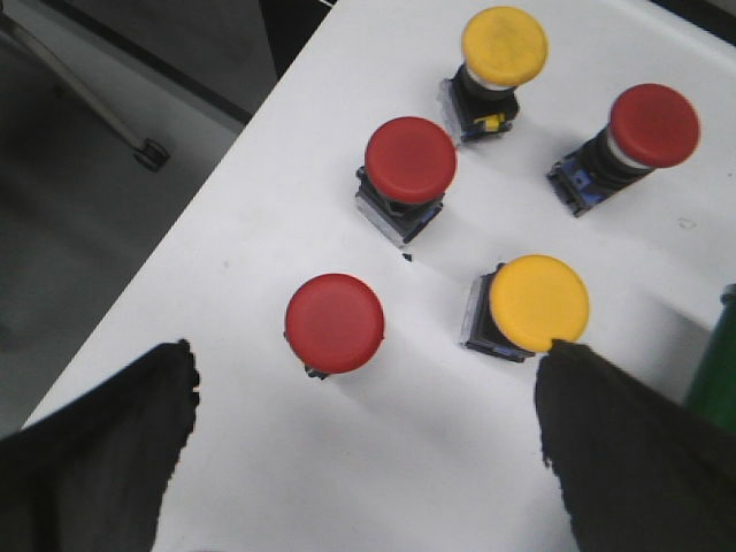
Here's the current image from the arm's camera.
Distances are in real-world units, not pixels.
[INFO] line length pixel 211,490 to pixel 372,447: 3.1 inches
[INFO] pixel 569,284 depth from viewpoint: 8.7 inches
[INFO] pixel 66,247 z distance from camera: 40.7 inches
[INFO] which nearer pixel 504,79 or pixel 349,165: pixel 504,79
